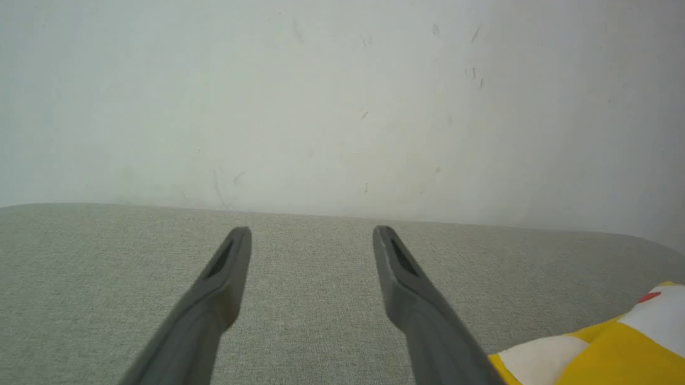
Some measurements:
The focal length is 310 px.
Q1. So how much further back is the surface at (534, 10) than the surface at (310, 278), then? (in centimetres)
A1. roughly 17.8 centimeters

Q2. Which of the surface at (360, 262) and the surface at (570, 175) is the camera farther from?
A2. the surface at (570, 175)

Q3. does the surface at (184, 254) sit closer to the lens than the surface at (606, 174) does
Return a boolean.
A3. true

